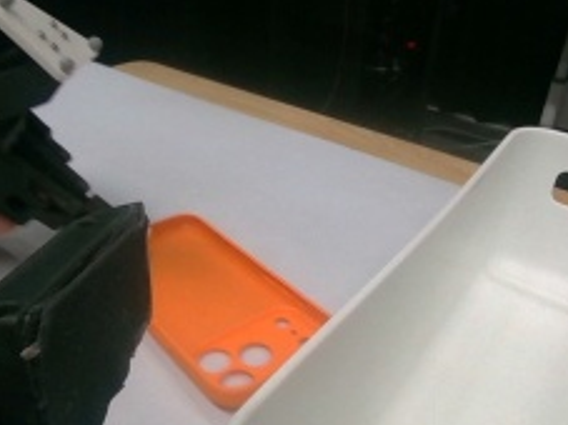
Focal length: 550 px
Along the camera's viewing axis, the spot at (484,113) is 2196 millimeters out.
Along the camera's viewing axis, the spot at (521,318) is 304 millimeters out.
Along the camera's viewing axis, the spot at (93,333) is 75 millimeters out.
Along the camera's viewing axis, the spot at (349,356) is 179 millimeters out.
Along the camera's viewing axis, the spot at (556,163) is 307 millimeters out.
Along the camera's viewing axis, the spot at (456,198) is 232 millimeters out.
